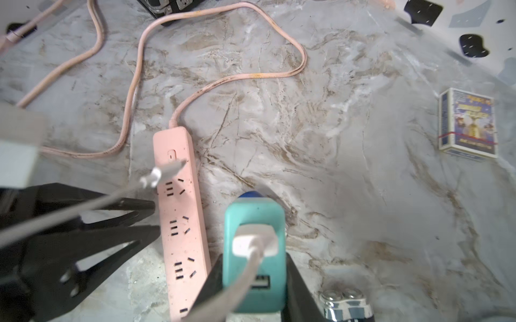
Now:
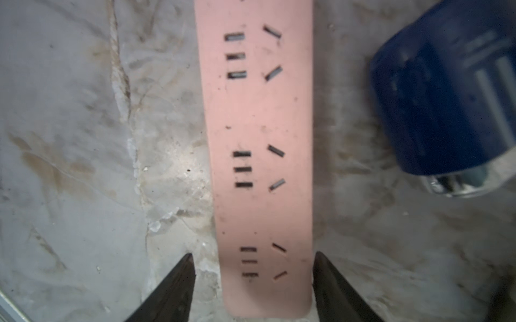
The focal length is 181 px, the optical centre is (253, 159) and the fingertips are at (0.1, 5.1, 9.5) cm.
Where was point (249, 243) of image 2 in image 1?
[183, 306]
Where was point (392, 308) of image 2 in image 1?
out of view
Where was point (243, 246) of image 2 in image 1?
[181, 308]
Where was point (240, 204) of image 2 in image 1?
[179, 287]
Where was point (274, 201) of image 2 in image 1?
[192, 281]
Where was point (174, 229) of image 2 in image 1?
[148, 317]
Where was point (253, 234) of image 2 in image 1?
[185, 300]
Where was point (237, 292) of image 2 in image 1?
out of view
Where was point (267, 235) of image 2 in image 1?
[191, 299]
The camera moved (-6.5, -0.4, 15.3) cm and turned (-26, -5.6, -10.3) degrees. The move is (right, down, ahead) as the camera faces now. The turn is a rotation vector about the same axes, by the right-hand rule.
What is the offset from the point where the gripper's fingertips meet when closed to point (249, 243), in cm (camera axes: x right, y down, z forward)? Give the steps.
Same point in image 1: (183, 306)
Lens distortion: small, but non-square pixels can throw off triangulation
Estimated depth ~ 8.0 cm
Right of the camera ~ -0.2 cm
Down from the camera ~ 3.4 cm
From the fingertips = (right, down, depth) - fingertips = (-0.2, 3.4, 8.0) - (0.1, 5.1, 9.5) = (-0.3, -1.7, -1.5) cm
If I closed now, would that point be between the fingertips? no
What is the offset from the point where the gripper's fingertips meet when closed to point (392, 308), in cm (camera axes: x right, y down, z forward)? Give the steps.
Same point in image 1: out of view, so can't triangulate
Estimated depth ~ 11.3 cm
Right of the camera ~ 8.7 cm
Down from the camera ~ 8.7 cm
From the fingertips = (right, down, depth) - fingertips = (8.7, 8.7, 11.3) - (0.1, 5.1, 9.5) = (8.6, 3.6, 1.8) cm
If I closed now, would that point be between the fingertips? no
